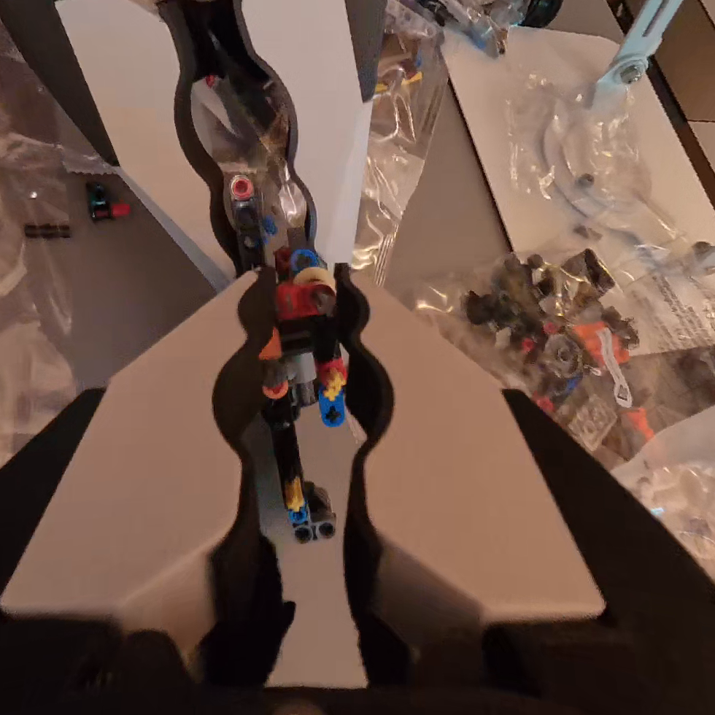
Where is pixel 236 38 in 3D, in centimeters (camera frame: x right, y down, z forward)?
(-3.6, -9.5, 16.6)

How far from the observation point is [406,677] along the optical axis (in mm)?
217

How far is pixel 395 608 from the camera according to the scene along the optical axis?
2.93 inches

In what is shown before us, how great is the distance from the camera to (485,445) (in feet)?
0.285

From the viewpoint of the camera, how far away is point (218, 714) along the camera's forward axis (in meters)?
0.052

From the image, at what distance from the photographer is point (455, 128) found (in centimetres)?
33.2

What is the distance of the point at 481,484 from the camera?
0.265ft

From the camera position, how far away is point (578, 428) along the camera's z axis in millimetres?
281

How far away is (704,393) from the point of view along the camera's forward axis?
12.08 inches

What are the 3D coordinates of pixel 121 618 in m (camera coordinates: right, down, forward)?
(-0.025, 0.027, 0.062)

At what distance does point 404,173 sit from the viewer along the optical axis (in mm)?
293

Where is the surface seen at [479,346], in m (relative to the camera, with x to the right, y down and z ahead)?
(0.055, -0.007, 0.275)
